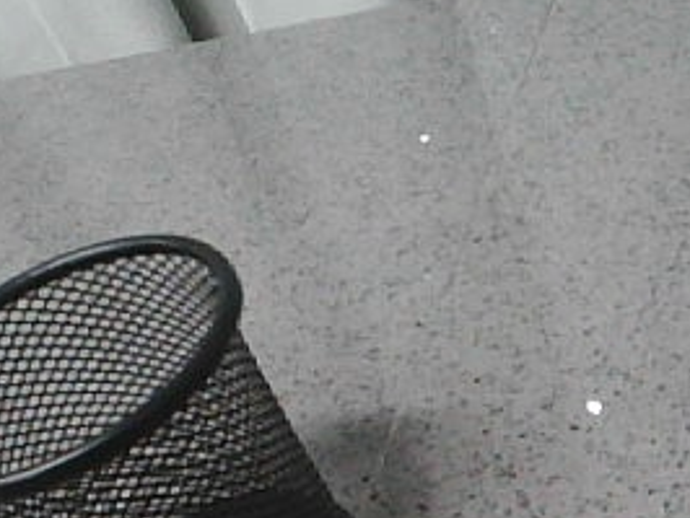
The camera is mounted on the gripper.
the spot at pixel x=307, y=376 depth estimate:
42.9 centimeters
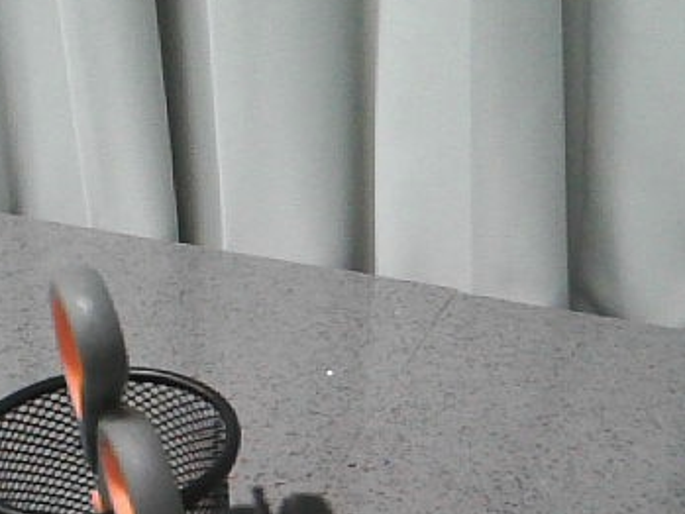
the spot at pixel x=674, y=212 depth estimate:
63.0 centimeters
